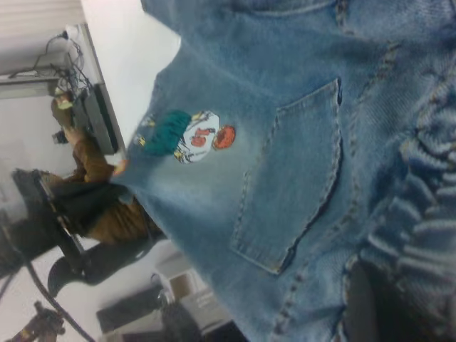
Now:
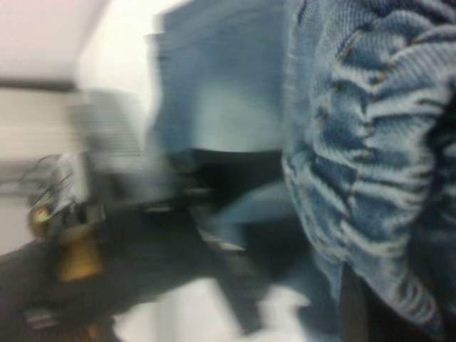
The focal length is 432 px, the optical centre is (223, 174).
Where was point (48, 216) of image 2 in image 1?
[70, 102]
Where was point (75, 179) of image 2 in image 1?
[85, 59]
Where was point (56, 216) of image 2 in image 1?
[77, 101]
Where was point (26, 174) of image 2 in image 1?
[39, 60]
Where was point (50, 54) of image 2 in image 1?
out of view
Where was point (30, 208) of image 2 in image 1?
[51, 97]
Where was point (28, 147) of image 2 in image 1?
[24, 22]
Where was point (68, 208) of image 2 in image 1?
[85, 90]
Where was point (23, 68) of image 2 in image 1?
out of view
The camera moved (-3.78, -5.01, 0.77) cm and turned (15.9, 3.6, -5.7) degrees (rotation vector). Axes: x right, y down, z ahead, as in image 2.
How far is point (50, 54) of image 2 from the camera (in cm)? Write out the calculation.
Same point in image 1: out of view, so can't triangulate
Estimated depth ≈ 86.0 cm
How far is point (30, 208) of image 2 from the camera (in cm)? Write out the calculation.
Same point in image 1: (51, 97)
Lens distortion: small
With the camera's turn undone = (51, 97) rotated by (-15.9, -3.6, 5.7) degrees = (24, 199)
Parallax in y = 199 - 208 = -9 px, too small to triangulate
Estimated depth ≈ 274.9 cm
